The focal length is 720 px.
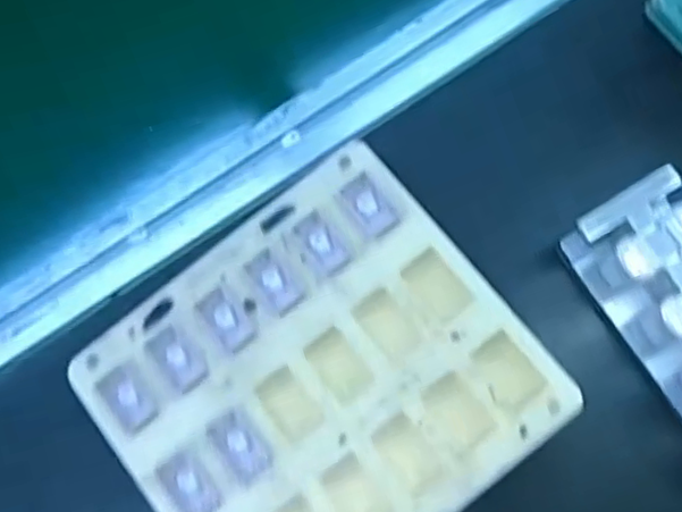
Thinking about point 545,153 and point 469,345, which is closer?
point 469,345

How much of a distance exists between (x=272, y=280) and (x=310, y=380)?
5.5cm

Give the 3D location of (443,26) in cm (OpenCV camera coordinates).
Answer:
(6.0, -13.4, 42.4)

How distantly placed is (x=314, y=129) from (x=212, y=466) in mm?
195

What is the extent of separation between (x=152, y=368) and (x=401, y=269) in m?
0.138

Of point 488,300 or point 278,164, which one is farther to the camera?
point 278,164

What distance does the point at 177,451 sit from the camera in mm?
358

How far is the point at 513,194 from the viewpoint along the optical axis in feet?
1.447

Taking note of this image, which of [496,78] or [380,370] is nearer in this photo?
[380,370]

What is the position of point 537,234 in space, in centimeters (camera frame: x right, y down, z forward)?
(12.0, -1.3, 44.1)

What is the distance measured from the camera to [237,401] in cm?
36.2

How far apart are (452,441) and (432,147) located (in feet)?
0.585

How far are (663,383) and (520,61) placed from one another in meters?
0.200

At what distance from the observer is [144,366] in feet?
1.217

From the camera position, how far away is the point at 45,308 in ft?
1.342

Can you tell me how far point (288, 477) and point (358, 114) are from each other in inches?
8.11

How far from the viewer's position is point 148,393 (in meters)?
0.367

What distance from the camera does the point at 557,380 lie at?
0.350 m

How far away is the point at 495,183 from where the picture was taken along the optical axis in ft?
1.443

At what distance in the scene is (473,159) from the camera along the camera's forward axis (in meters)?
0.439

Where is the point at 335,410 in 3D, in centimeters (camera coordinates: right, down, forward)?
(-0.3, 7.7, 35.7)
